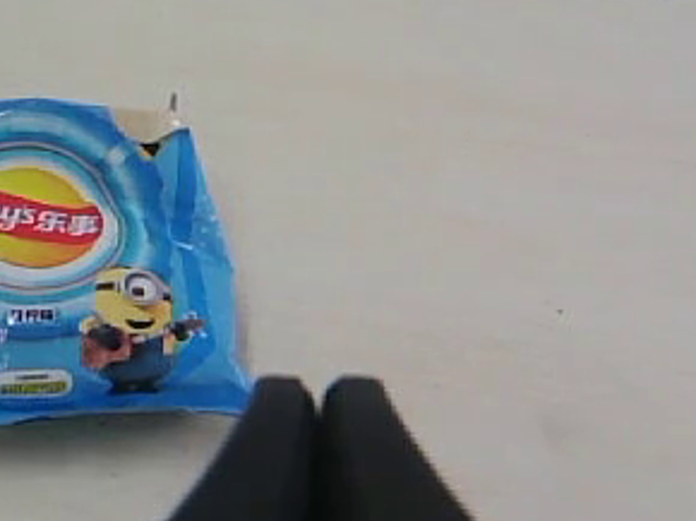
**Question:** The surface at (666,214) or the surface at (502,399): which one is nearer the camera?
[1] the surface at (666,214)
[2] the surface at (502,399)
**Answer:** [2] the surface at (502,399)

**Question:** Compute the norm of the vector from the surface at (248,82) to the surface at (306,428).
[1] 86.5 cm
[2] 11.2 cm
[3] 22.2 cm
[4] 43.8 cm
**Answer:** [4] 43.8 cm

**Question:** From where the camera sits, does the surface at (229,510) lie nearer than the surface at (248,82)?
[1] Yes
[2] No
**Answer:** [1] Yes

